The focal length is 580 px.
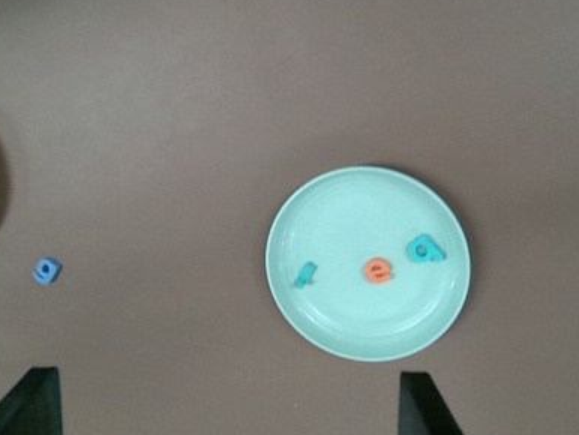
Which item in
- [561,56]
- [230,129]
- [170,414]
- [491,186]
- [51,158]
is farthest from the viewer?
[170,414]

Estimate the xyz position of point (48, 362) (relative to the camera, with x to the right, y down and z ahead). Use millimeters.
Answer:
(-299, 179, 725)

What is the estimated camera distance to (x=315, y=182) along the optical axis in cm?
56.9

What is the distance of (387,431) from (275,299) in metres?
0.186

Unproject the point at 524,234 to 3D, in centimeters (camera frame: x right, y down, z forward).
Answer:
(22.2, 1.5, 55.7)

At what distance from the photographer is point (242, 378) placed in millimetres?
669

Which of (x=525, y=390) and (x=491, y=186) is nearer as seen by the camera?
(x=491, y=186)

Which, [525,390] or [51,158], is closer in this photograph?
[525,390]

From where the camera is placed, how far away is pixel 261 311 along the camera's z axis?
641 millimetres

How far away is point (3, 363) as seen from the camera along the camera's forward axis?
29.25 inches

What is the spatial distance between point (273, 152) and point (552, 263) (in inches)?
11.36

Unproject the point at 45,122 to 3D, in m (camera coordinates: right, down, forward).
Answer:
(-0.276, -0.108, 0.642)

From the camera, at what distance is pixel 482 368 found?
600 mm

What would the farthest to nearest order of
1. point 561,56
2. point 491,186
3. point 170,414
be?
point 170,414, point 491,186, point 561,56

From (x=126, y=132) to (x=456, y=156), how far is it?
1.132 ft

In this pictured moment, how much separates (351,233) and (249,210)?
0.359 ft

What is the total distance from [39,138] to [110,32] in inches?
5.99

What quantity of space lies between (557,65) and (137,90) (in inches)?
16.25

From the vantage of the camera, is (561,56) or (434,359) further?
(434,359)

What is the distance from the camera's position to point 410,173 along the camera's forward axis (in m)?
0.566

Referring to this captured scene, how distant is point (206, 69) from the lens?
0.585 m

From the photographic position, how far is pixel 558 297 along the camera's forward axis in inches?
22.23

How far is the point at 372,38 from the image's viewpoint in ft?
1.776
